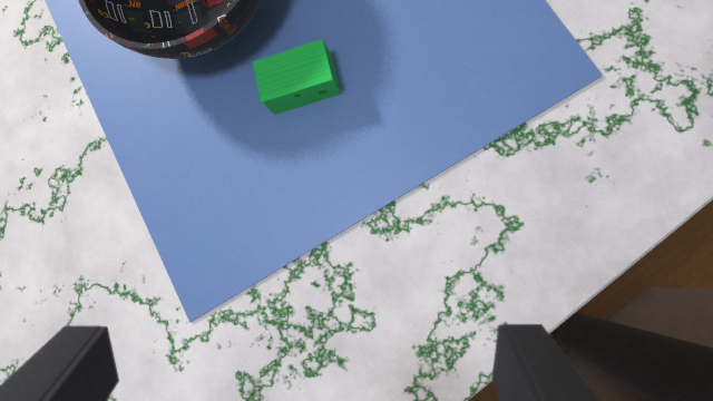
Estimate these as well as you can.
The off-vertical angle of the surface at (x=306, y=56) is 90°.
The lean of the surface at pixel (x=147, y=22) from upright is 44°.
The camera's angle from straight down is 14°.
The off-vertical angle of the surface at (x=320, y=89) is 1°.
